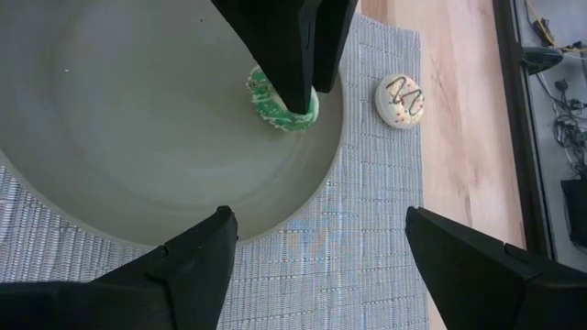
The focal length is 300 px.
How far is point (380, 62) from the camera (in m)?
0.274
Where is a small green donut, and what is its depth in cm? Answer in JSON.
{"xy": [282, 118], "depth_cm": 18.3}
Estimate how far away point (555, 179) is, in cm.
221.6
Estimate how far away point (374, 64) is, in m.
0.271
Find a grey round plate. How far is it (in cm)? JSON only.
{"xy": [139, 143], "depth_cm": 16.9}
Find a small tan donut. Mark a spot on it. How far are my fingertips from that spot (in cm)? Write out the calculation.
Where the fingertips would meet: at (323, 217), depth ≈ 10.9 cm
Small tan donut: at (398, 93), depth ≈ 25.1 cm
Ahead = object depth - fingertip depth = 25.1 - 10.9 = 14.2 cm
Right of the fingertips ≈ 7.7 cm
Down from the fingertips ≈ -8.1 cm
Total distance = √(ahead² + right² + down²) = √(14.2² + 7.7² + (-8.1)²) = 18.1 cm
